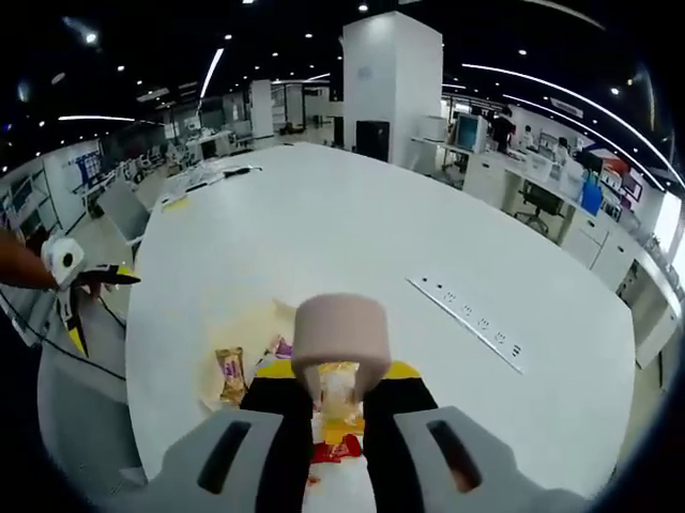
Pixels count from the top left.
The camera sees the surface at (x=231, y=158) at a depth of 142.1 cm.
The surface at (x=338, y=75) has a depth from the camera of 283.7 cm.
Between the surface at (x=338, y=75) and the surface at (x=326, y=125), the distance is 282.9 cm.
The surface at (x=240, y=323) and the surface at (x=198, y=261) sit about 25.7 cm from each other.
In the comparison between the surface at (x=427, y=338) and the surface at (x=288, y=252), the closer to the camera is the surface at (x=427, y=338).
